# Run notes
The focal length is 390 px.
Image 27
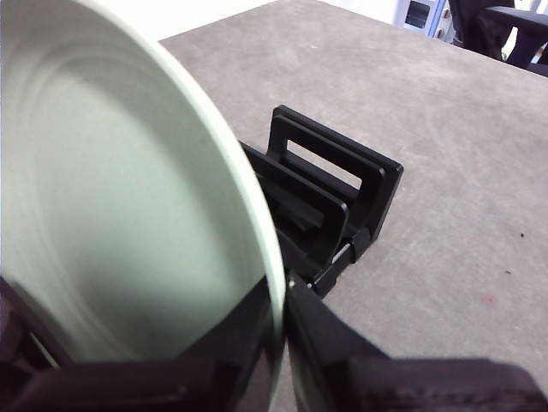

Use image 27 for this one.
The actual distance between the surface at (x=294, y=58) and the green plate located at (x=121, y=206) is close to 48cm.
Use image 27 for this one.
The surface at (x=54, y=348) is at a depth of 18cm.
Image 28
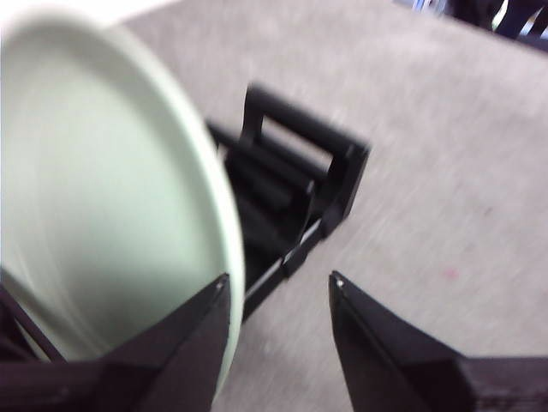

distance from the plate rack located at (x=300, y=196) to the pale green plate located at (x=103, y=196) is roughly 13cm
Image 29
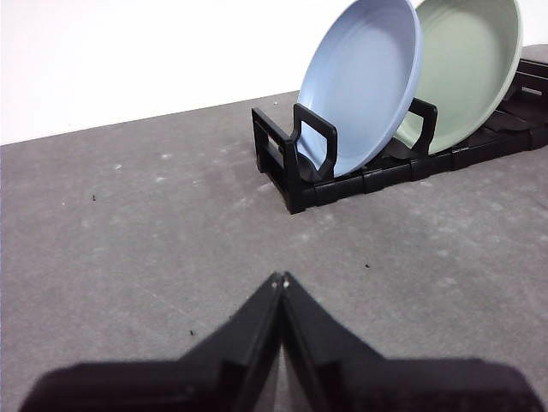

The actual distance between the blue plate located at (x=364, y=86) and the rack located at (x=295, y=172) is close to 13cm.
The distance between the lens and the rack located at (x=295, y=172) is 38cm.
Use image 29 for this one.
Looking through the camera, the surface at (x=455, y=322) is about 26cm away.
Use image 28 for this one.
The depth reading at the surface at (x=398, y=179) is 38cm.
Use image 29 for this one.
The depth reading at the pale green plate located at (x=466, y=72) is 43cm.
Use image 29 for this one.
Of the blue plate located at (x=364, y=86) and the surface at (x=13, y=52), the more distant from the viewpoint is the surface at (x=13, y=52).
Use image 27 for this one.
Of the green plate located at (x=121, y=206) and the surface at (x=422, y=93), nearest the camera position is the green plate located at (x=121, y=206).
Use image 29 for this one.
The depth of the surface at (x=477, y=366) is 6cm.
